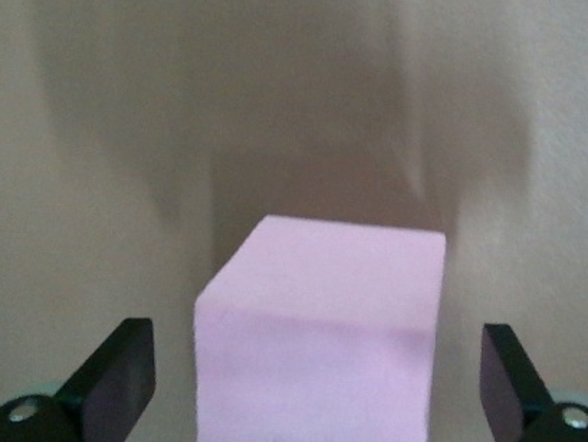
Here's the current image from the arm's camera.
In the camera picture, the jaws need to travel toward the pink block near 315,321 by going up.
